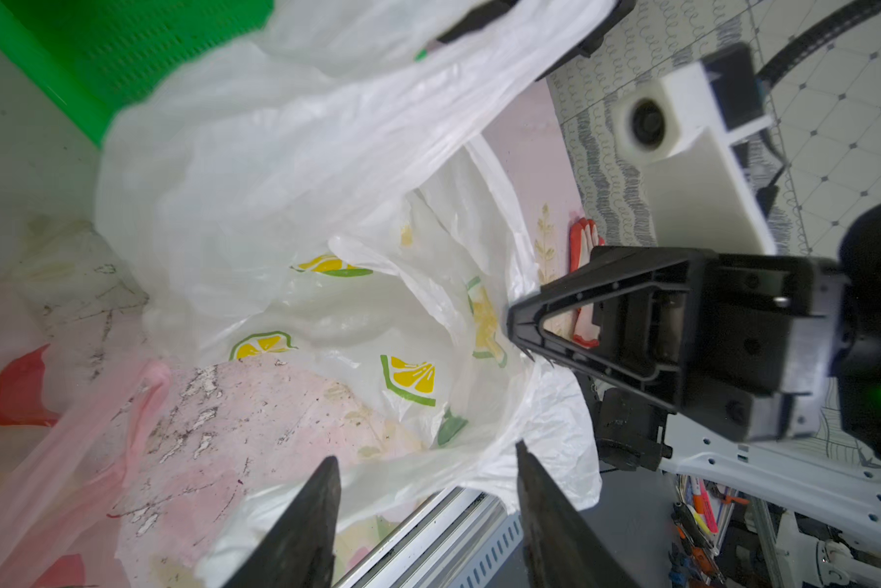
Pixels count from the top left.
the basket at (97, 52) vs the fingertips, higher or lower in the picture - higher
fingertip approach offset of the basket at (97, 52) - 9.6 in
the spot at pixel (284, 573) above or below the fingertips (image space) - below
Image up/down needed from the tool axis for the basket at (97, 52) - up
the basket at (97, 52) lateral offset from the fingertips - left by 10.2 in
